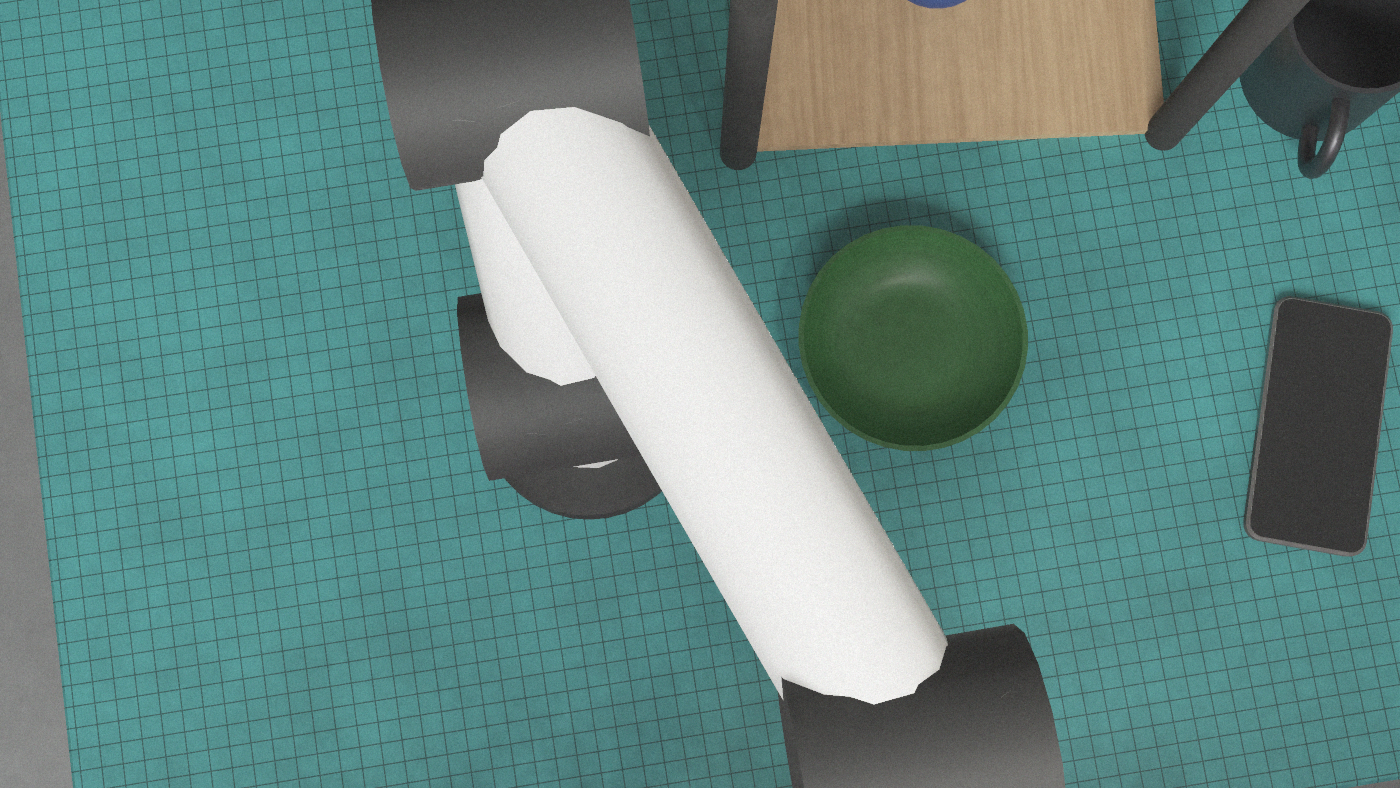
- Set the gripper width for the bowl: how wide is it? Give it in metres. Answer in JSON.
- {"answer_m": 0.128}
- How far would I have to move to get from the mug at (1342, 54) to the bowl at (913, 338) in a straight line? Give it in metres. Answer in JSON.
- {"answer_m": 0.308}
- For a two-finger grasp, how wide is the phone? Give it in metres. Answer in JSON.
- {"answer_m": 0.070}
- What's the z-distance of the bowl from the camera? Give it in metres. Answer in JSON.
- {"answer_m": 1.059}
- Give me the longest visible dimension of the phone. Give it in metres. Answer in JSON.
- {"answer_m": 0.143}
